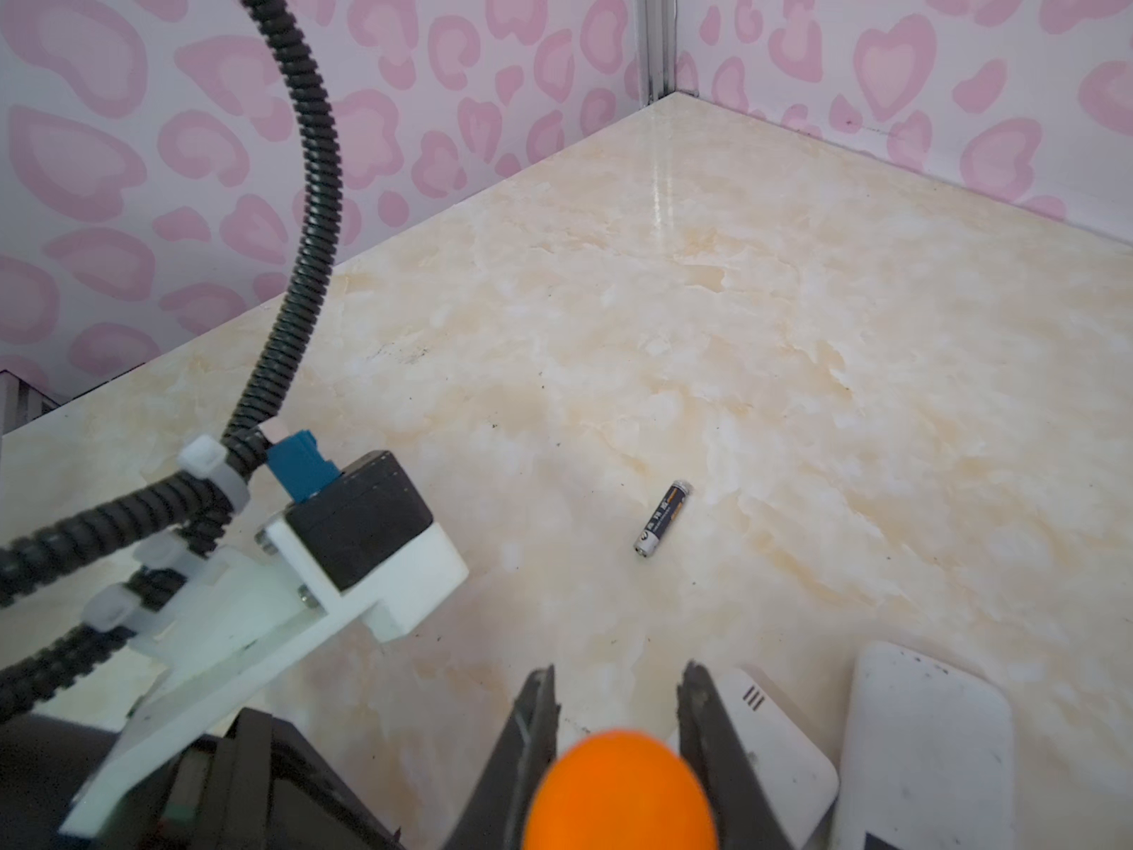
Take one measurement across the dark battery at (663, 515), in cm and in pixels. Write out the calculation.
True size ≈ 4.5 cm
Edge pixels: (640, 554), (685, 481)
Size in the image = √((685 − 640)² + (554 − 481)²) = 86 px
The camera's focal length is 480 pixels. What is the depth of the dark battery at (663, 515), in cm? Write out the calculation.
Distance = focal length × true size / size in the image = 480 × 4.5 / 86 = 25.1 cm
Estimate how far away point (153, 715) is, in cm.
11.0
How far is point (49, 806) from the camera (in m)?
0.098
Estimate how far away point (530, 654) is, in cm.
22.6
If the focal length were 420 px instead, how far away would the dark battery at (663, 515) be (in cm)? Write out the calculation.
Distance = focal length × true size / size in the image = 420 × 4.5 / 86 = 22.0 cm
